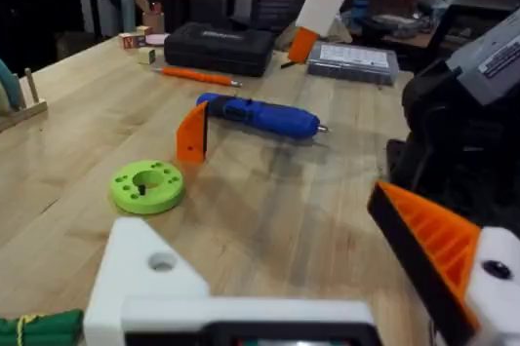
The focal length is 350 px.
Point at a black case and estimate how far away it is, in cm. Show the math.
Pixel: (205, 48)
Endpoints: (165, 42), (270, 55)
Span in the image = √((270 - 165)² + (55 - 42)²) = 106 px
True span ≈ 23.5 cm
Distance = focal length · true span / span in the image = 350 · 23.5 / 106 = 77.6 cm
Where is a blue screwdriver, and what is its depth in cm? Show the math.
Pixel: (287, 121)
Endpoints: (198, 99), (328, 131)
Span in the image = √((328 - 198)² + (131 - 99)²) = 134 px
True span ≈ 22.4 cm
Distance = focal length · true span / span in the image = 350 · 22.4 / 134 = 58.5 cm
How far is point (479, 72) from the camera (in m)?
0.333
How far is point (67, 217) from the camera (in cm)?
40.6
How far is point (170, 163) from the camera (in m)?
0.501
